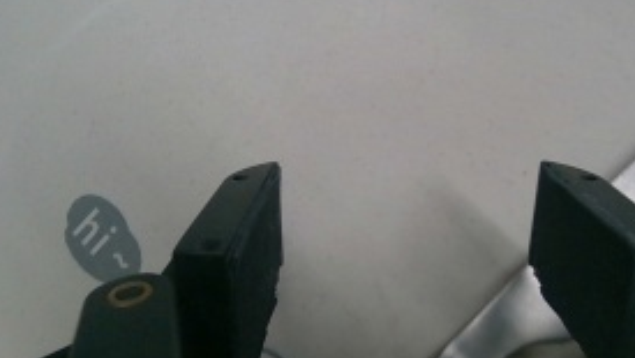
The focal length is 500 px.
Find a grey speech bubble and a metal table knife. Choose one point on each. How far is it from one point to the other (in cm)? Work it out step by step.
Grey speech bubble: at (98, 236), depth ≈ 14.7 cm
Metal table knife: at (516, 324), depth ≈ 12.6 cm
Offset across the image ≈ 11.8 cm
Depth offset = 14.7 − 12.6 = 2.1 cm
Distance = √(offset across the image² + depth offset²) = √(11.8² + 2.1²) = 12.0 cm
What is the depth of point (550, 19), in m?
0.149
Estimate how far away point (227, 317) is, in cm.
7.1
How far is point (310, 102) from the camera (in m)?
0.150
